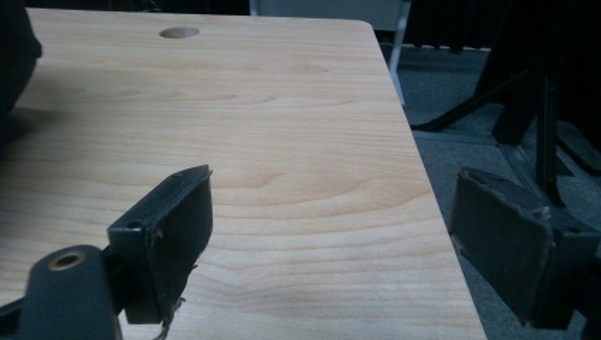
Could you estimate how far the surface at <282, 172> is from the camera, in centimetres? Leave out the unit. 19.2
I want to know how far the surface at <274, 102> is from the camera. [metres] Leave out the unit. 0.258
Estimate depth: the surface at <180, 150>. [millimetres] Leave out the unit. 207
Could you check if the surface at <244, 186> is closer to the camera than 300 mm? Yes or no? Yes
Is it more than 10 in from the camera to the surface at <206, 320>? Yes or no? No
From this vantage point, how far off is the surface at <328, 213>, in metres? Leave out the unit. 0.168
